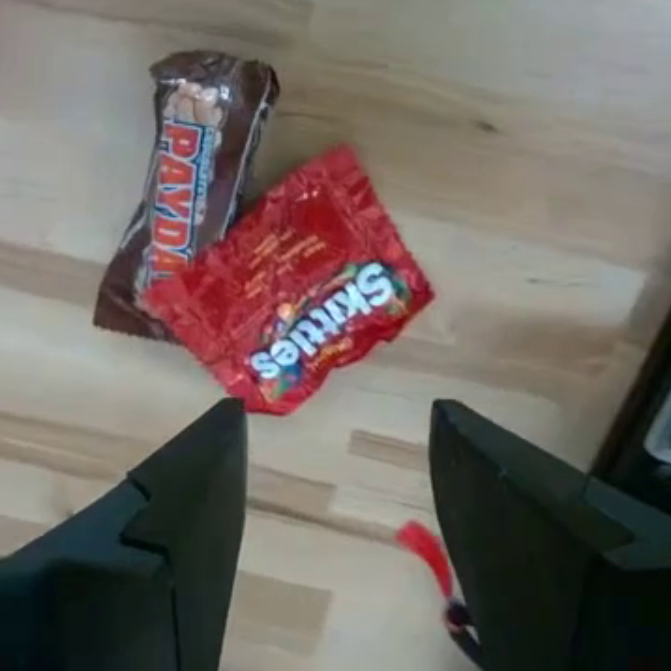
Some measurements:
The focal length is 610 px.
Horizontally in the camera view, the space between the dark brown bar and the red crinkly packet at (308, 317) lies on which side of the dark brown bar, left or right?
right
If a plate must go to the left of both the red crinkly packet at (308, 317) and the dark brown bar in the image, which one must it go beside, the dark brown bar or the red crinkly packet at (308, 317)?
the dark brown bar
